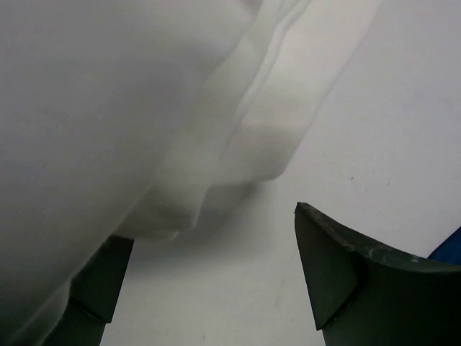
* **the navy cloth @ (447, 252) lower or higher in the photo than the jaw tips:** lower
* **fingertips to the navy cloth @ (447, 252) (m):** 0.269
